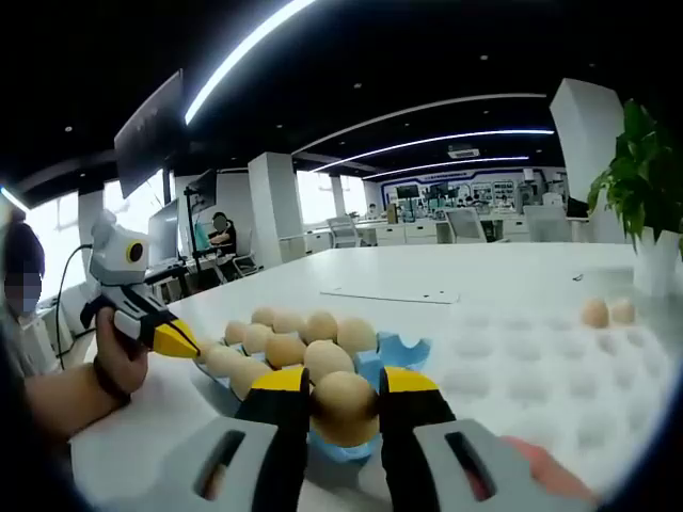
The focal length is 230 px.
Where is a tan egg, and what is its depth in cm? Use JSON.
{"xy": [356, 336], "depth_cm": 20.9}
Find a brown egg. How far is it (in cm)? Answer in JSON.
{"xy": [285, 349], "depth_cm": 18.9}
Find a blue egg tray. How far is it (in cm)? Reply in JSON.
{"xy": [392, 352], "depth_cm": 20.8}
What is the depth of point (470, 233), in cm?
182.6
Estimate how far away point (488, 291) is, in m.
0.346
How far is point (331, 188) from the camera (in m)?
5.629
